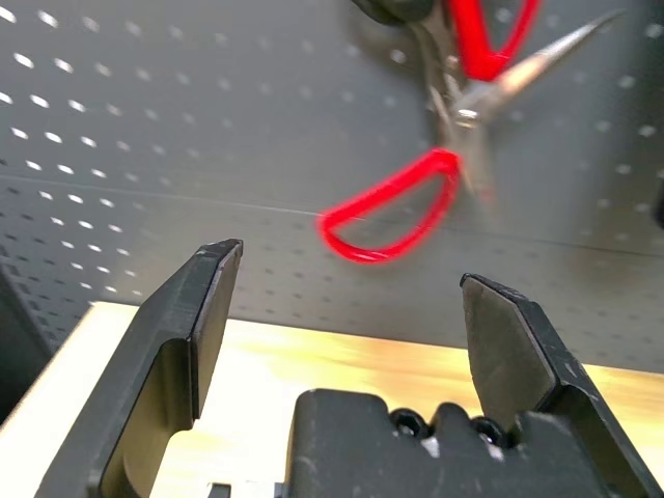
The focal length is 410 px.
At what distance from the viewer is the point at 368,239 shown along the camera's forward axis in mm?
292

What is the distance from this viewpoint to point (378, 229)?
28.6 cm

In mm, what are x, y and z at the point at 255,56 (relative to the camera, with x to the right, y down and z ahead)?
(-40, -105, 220)

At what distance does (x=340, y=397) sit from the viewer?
7.0cm

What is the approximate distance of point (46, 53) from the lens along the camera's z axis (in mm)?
233

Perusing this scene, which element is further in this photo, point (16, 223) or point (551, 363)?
point (16, 223)

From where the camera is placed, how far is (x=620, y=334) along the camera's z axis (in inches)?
12.94

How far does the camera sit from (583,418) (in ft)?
0.259

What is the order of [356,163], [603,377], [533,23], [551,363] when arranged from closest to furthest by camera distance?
[551,363] → [533,23] → [356,163] → [603,377]

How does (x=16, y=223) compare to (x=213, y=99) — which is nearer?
(x=213, y=99)

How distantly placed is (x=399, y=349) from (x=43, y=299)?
1.090 ft

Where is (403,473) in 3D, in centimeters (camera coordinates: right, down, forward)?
(1.1, 3.2, 5.9)

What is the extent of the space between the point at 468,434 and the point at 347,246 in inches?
8.86

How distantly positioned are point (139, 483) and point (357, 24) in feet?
0.684

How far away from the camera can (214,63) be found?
8.86 inches

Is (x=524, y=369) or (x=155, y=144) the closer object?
(x=524, y=369)

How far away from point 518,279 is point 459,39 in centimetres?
18.4

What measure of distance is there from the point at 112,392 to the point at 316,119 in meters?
0.202

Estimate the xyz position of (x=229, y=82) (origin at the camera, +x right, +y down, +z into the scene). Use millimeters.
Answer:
(-57, -96, 231)

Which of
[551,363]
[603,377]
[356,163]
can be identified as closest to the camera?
[551,363]

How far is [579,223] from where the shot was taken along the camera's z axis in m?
0.266

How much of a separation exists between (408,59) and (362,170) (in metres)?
0.070

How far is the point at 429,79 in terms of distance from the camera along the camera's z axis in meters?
0.208
